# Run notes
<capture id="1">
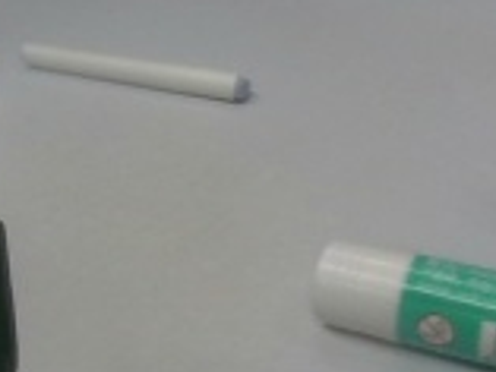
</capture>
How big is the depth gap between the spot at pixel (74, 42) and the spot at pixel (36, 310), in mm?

187

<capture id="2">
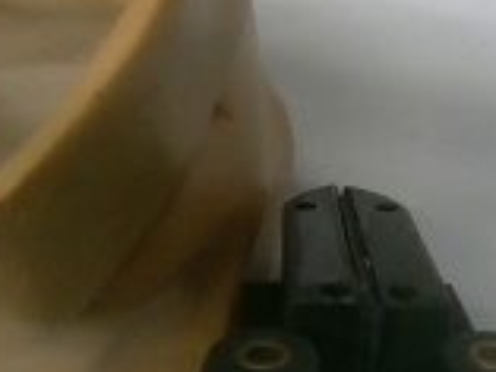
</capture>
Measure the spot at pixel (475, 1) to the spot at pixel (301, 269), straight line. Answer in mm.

83

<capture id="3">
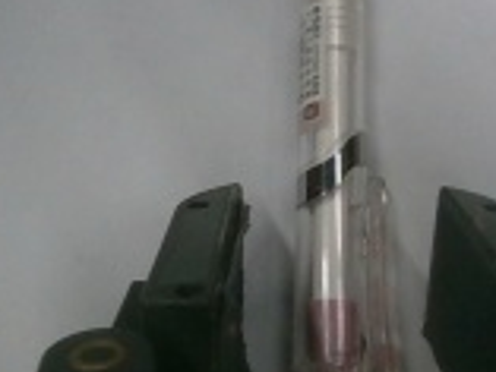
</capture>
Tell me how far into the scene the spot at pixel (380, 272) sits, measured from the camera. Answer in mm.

94

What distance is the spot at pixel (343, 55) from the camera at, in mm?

104

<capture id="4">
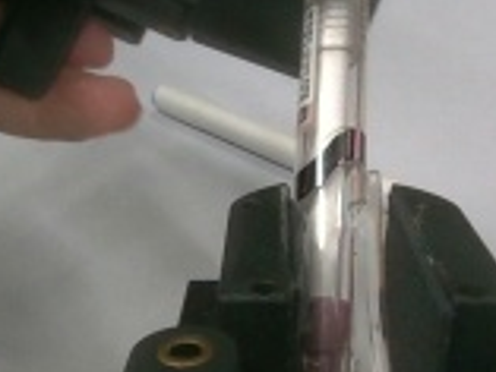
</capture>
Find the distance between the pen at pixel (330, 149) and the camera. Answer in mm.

91

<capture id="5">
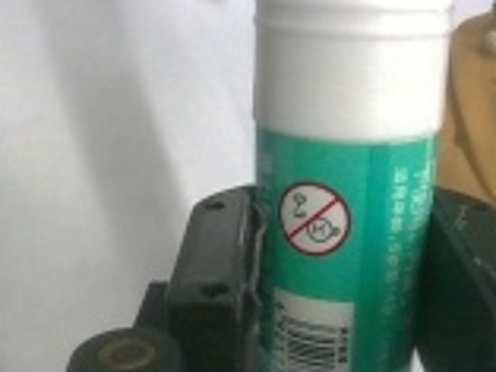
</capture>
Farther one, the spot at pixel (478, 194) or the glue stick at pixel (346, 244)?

spot at pixel (478, 194)

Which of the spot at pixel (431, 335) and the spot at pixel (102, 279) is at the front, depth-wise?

spot at pixel (431, 335)

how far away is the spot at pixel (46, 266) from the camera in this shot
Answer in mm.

171

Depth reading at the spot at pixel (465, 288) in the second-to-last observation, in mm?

74

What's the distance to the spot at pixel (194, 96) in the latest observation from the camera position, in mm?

221

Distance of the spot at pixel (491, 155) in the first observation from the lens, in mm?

263

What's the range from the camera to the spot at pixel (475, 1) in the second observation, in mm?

137

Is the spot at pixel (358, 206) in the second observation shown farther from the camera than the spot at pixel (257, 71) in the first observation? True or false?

False

